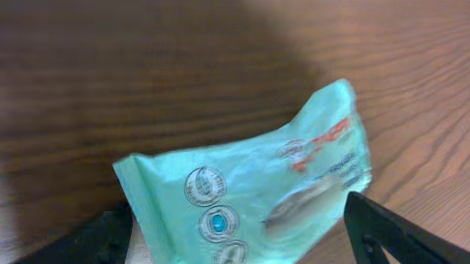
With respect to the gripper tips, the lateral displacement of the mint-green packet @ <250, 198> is 7 millimeters to the right.
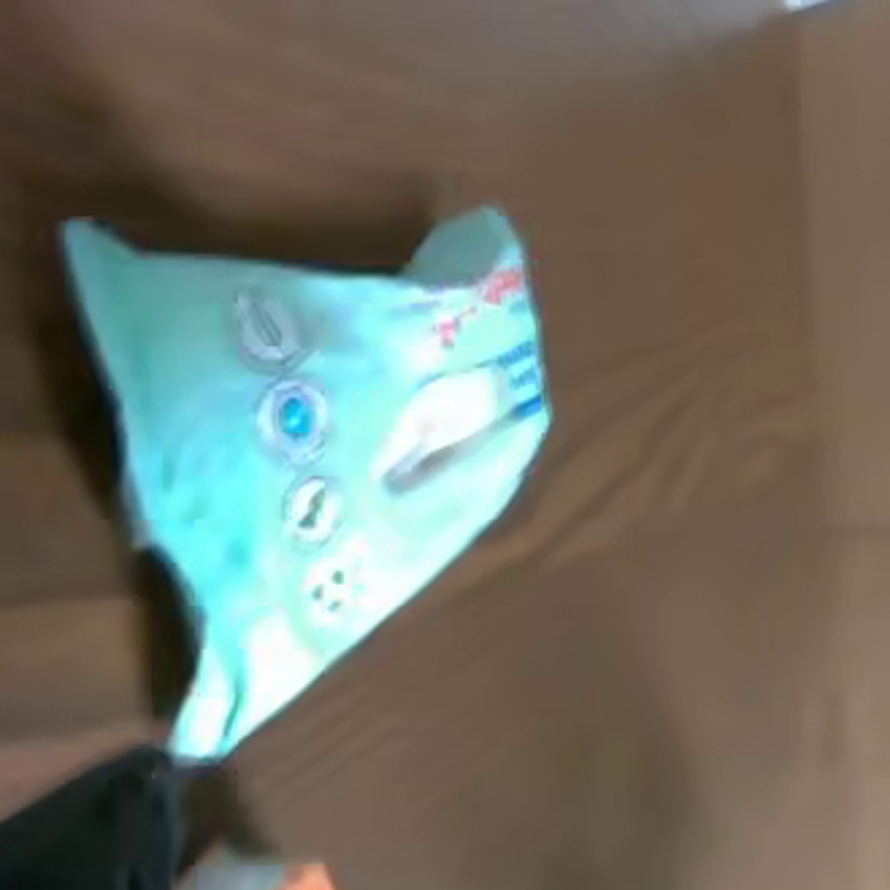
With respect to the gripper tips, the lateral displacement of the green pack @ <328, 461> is 36 millimeters to the left.
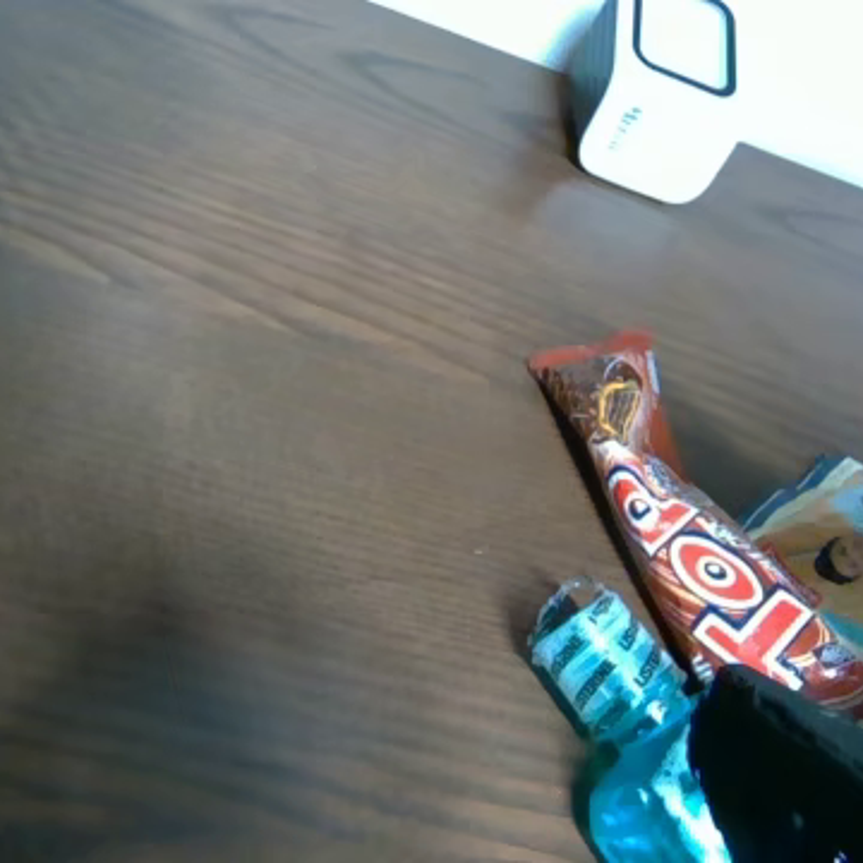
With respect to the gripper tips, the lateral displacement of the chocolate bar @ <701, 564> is 129 millimeters to the right.
